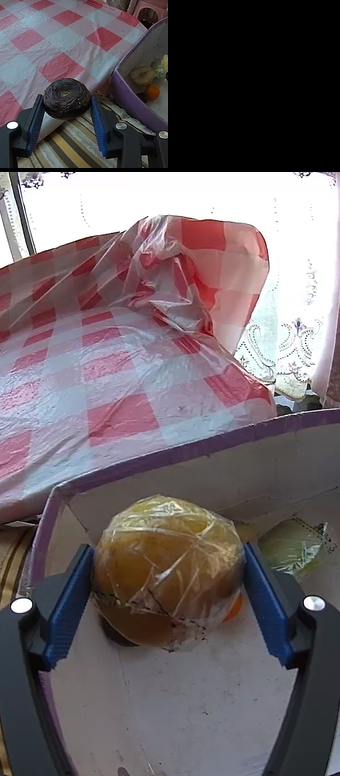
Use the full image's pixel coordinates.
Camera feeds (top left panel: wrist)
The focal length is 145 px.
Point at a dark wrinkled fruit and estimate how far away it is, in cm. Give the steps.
Position in the image: (66, 101)
Endpoints: (43, 99), (90, 98)
Size in pixels = √((90 − 43)² + (99 − 98)²) = 47 px
Physical size ≈ 3.7 cm
Distance = focal length × physical size ÷ size in pixels = 145 × 3.7 ÷ 47 = 11.4 cm
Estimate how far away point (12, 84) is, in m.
0.218
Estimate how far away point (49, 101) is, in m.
0.107
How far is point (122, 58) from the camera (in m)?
0.232
